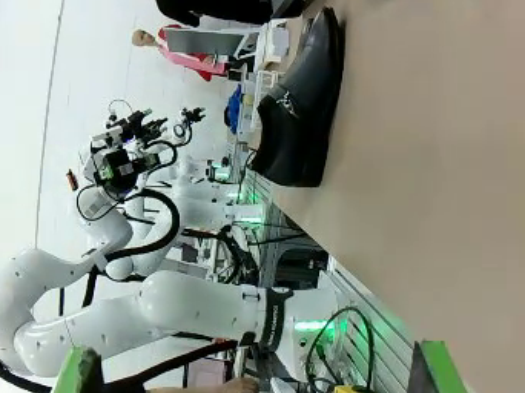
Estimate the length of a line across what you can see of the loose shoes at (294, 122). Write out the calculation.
Actual size ≈ 26.1 cm
Edges: (282, 186), (315, 17)
Size in the image = √((315 − 282)² + (186 − 17)²) = 172 px
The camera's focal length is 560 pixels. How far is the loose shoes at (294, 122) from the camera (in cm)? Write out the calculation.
Distance = focal length × actual size / size in the image = 560 × 26.1 / 172 = 85.0 cm
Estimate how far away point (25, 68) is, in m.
4.545
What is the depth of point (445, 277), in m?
0.401
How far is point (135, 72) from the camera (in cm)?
487.8
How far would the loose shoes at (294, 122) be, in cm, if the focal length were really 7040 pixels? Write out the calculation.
Distance = focal length × actual size / size in the image = 7040 × 26.1 / 172 = 1068.3 cm
